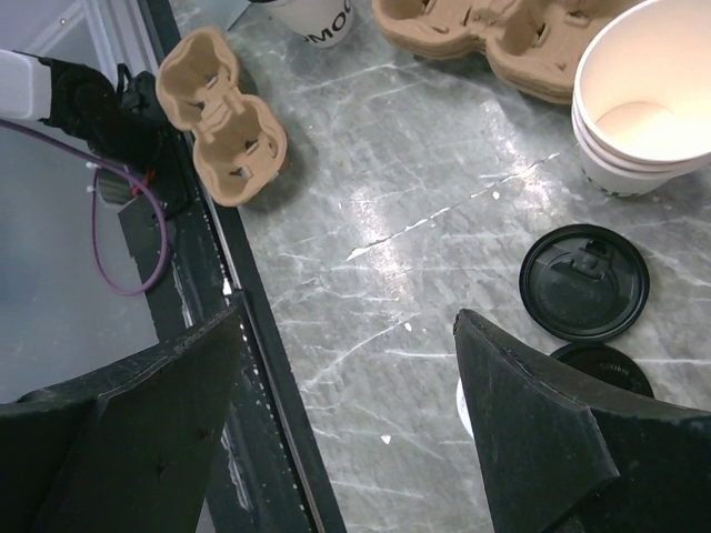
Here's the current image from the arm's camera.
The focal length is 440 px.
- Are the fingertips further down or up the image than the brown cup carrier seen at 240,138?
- down
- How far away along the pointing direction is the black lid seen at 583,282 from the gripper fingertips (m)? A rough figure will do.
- approximately 0.13 meters
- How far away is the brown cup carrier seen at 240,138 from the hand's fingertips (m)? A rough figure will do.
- approximately 0.39 meters
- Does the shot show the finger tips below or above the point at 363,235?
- below
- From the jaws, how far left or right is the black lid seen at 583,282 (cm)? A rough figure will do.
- right by 18 centimeters
